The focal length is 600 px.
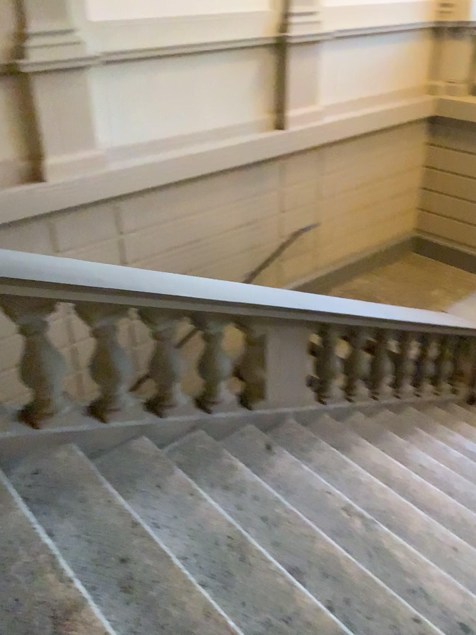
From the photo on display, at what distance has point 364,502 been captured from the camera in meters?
3.02

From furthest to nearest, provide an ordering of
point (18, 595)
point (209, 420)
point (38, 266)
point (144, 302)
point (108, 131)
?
point (108, 131) → point (209, 420) → point (144, 302) → point (38, 266) → point (18, 595)

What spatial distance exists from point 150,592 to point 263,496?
2.77 ft

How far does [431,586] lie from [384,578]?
22 centimetres

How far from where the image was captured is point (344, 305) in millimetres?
3420

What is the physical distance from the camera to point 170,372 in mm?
2941

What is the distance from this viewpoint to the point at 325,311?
3.26 meters

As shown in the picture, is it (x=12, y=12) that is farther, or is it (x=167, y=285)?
(x=12, y=12)

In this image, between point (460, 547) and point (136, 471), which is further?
point (460, 547)

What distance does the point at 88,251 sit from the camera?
4.89 metres

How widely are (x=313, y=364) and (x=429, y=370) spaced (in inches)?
45.5

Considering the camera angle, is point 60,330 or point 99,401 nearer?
point 60,330

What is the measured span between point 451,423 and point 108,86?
3.78 meters

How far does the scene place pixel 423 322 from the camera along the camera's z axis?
12.5 feet

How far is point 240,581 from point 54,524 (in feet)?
2.30

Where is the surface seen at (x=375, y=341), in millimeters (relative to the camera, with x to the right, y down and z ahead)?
(936, 166, 4047)

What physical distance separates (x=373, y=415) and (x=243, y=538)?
2.05m

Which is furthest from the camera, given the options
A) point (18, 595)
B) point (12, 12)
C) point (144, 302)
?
point (12, 12)

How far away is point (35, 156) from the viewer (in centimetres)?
471

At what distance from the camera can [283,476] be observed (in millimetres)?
3053

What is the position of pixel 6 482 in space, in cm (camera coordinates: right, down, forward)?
(-84, 60, 219)

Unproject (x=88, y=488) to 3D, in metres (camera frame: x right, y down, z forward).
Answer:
(-0.58, 0.66, 2.35)

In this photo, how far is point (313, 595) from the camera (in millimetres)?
2282
